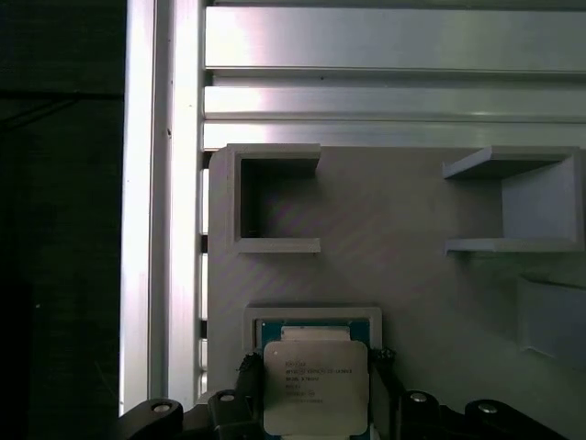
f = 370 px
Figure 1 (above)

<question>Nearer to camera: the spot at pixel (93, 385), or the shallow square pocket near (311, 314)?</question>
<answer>the shallow square pocket near (311, 314)</answer>
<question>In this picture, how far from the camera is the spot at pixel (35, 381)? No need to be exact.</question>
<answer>97 cm</answer>
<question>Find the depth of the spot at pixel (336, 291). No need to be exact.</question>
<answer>16 cm</answer>
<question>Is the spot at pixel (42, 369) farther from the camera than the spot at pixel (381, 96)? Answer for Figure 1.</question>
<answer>yes</answer>
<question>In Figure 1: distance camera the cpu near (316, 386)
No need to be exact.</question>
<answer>15 cm</answer>
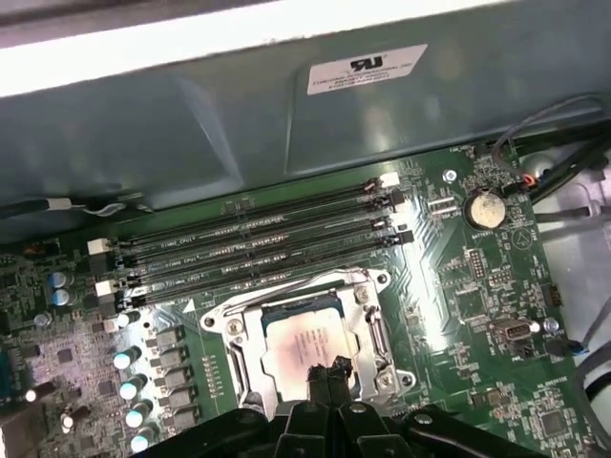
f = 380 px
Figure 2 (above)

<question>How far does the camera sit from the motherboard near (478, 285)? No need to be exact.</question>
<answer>21 cm</answer>
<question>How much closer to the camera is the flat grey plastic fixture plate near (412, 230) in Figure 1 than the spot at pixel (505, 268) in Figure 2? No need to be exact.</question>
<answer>5 cm</answer>
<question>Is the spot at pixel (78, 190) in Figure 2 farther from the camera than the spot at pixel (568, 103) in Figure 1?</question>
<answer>no</answer>
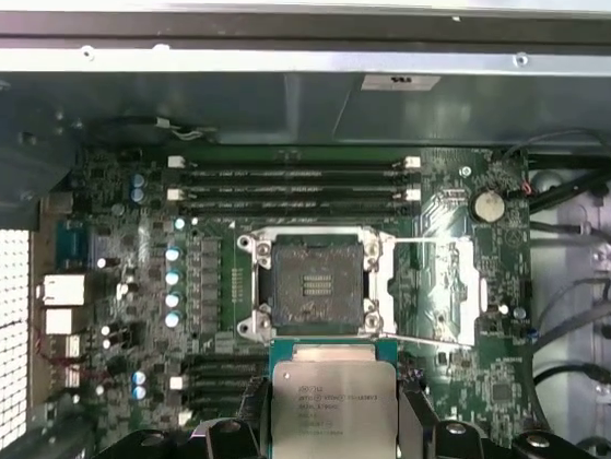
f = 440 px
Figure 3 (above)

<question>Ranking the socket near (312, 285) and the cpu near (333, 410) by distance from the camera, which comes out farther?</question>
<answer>the socket</answer>
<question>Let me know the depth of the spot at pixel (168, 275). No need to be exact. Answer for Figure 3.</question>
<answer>27 cm</answer>
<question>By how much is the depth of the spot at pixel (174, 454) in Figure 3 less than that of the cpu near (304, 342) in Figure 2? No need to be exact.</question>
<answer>9 cm</answer>
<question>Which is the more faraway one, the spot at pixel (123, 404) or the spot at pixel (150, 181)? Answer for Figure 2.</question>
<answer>the spot at pixel (123, 404)</answer>
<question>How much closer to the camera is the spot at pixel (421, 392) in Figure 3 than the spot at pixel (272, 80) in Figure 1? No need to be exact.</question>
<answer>4 cm</answer>
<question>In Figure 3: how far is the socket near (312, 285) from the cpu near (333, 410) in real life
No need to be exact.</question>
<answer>13 cm</answer>
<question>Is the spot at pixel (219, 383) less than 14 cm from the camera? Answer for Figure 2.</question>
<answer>no</answer>
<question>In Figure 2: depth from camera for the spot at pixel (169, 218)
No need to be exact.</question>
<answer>20 cm</answer>
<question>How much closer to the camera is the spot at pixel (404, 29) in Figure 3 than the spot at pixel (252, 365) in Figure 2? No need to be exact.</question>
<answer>6 cm</answer>
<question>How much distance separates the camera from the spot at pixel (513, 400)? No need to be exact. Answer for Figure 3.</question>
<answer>29 cm</answer>
